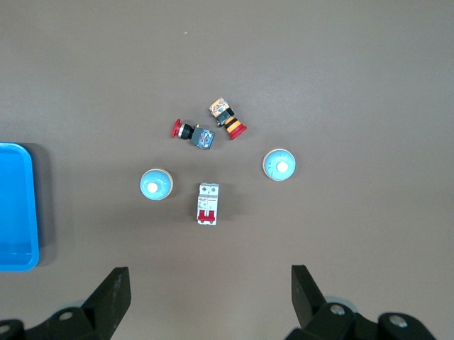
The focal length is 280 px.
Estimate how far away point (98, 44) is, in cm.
52.0
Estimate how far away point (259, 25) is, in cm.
51.5
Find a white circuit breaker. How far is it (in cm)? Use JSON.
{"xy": [208, 191], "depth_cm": 52.1}
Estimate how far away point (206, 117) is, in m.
0.541
